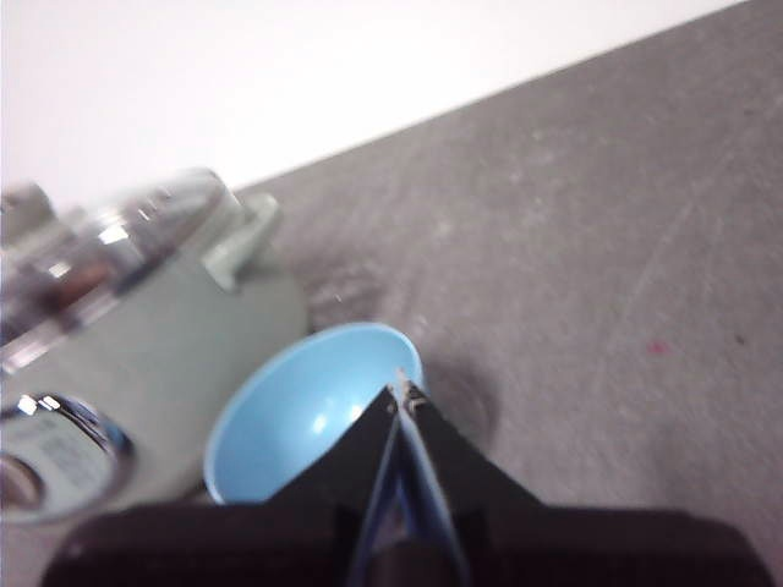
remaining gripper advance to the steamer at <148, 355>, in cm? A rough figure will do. about 15cm
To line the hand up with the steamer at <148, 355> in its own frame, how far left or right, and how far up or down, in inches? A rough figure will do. left: 5in / down: 3in
